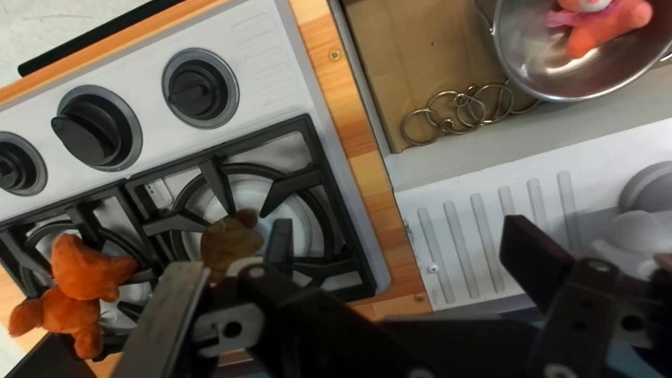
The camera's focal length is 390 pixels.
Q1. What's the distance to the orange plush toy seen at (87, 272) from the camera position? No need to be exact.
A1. About 10 inches

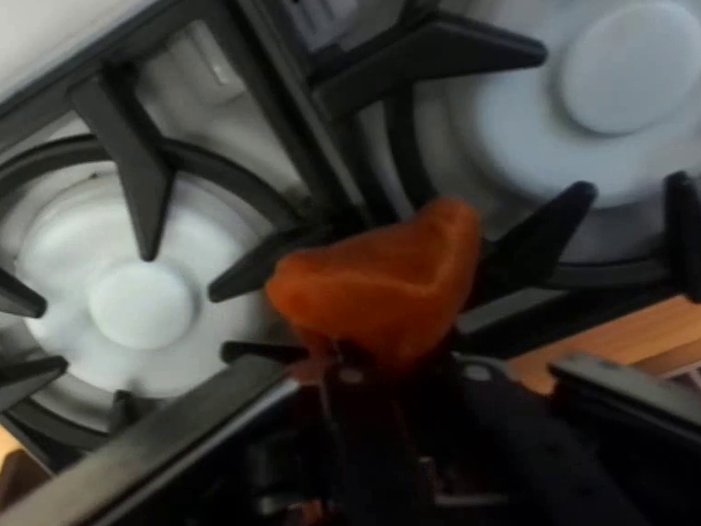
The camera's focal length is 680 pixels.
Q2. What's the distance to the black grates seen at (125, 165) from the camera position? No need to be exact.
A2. About 6 inches

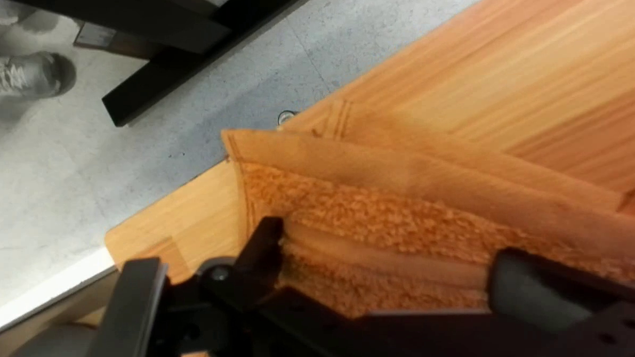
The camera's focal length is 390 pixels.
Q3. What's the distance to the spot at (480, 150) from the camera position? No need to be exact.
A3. About 5 inches

